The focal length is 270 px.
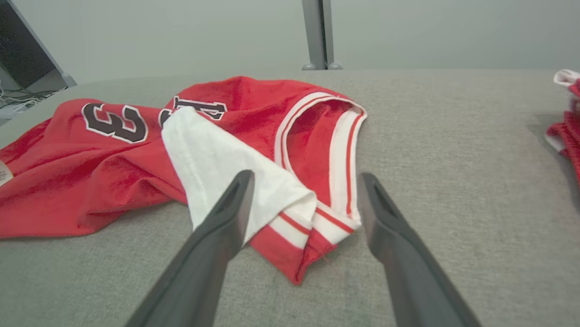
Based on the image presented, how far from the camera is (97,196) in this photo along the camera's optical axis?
0.207 m

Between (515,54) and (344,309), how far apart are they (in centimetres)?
64.4

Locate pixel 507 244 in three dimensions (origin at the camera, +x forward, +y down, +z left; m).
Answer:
(0.149, 0.050, -0.134)

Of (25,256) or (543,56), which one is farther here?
(543,56)

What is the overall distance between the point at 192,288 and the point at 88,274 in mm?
192

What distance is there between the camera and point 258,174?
184 mm

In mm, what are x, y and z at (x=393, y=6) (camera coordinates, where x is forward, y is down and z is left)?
(523, -326, -215)

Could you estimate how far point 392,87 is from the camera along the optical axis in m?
0.305

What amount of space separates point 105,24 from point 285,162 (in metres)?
0.900

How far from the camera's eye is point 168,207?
0.731ft

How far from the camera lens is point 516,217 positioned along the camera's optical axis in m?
0.159

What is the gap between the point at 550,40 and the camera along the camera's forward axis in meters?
0.463

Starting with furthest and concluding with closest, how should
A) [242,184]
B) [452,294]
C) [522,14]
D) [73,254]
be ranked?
[522,14] → [73,254] → [242,184] → [452,294]

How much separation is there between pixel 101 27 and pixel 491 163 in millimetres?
1033

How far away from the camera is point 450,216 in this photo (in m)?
0.169

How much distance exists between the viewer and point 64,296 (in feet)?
0.625

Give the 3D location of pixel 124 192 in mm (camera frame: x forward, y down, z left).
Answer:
(210, 22, 128)

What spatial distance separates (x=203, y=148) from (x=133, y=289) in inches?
4.24

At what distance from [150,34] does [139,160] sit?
0.728 meters

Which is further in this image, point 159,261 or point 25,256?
point 25,256

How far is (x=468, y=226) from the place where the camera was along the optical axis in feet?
0.529

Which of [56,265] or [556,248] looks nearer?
[556,248]

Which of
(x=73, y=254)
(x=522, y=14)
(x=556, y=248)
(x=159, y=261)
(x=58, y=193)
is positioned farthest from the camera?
(x=522, y=14)
